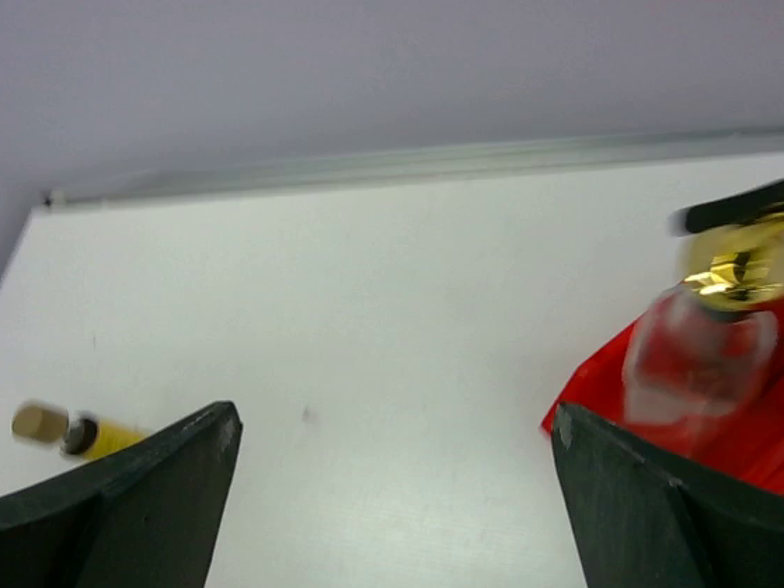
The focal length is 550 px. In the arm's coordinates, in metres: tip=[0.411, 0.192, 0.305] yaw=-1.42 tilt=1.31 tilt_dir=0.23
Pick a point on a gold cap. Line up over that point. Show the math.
Gold cap: pixel (42, 424)
Spot straight below the gripper: (511, 529)
Offset right in the picture ≈ -0.312 m
Offset up in the picture ≈ 0.065 m
Picture right, in the arm's axes = (cos(yaw), sin(yaw)) = (cos(-1.42), sin(-1.42)) = (0.150, -0.989)
Picture up, in the arm's axes = (-sin(yaw), cos(yaw)) = (0.989, 0.150)
Move = offset right × picture right + offset up × picture up = -0.312 × (0.150, -0.989) + 0.065 × (0.989, 0.150) = (0.017, 0.318) m
Target = tip + move = (0.411, 0.192) + (0.017, 0.318) = (0.428, 0.510) m
Distance to move = √(0.017² + 0.318²) = 0.318 m
Lined up already (within 0.02 m)? 0.318 ≥ 0.02, so no
